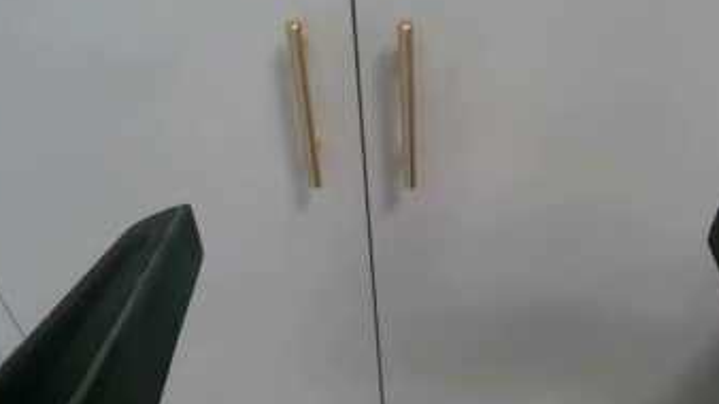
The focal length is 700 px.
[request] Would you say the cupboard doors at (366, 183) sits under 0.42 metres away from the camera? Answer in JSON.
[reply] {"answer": false}
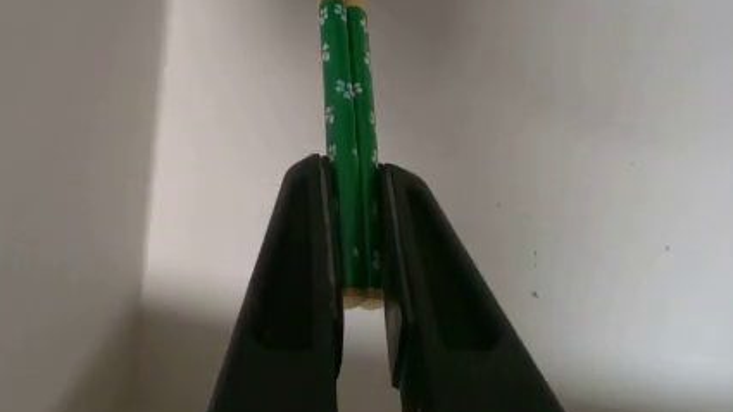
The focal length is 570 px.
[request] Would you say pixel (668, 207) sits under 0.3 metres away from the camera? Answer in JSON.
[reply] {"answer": true}
